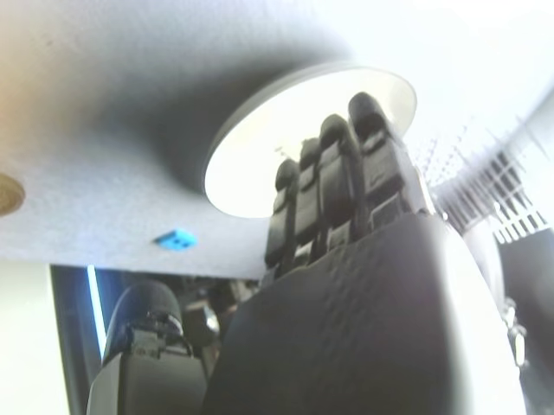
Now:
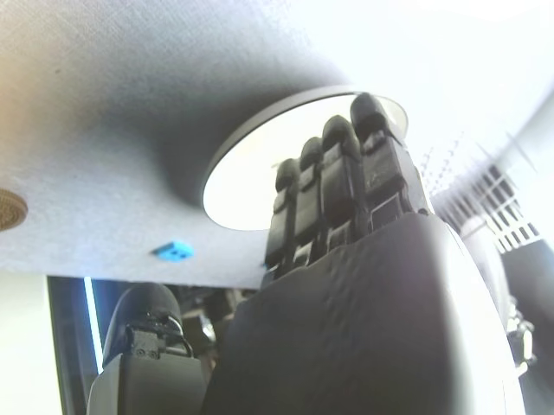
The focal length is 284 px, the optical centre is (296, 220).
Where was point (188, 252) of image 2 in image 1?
[190, 240]
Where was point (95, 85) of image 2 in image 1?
[89, 59]
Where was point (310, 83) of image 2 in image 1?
[315, 57]
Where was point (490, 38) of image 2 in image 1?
[503, 13]
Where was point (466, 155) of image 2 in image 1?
[473, 141]
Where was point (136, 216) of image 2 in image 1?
[137, 203]
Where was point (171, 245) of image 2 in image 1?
[174, 233]
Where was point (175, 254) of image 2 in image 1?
[177, 243]
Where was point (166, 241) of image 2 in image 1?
[168, 230]
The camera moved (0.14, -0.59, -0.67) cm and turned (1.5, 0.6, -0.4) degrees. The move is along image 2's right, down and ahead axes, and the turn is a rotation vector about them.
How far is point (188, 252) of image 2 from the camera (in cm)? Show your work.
In image 1: (190, 240)
Lens distortion: small
Without the rotation = (190, 240) rotated by (-1.5, -0.6, 0.4) degrees = (186, 247)
Parallax in y = 247 - 252 = -5 px, too small to triangulate
Depth by eye ≈ 34.5 cm
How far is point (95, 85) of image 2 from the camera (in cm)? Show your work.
In image 1: (89, 59)
Lens distortion: small
Without the rotation = (89, 59) rotated by (-1.5, -0.6, 0.4) degrees = (89, 66)
Parallax in y = 66 - 85 = -19 px
Pixels from centre = 66 - 220 = -154 px
Depth = (focal length · move down - pixels from centre · move ahead) / parallax = (284 · (-0.59) - (-154) · (-0.67)) / (-19) = (-167.56 - 103.18) / (-19) = -270.74 / (-19) = 14.2 cm
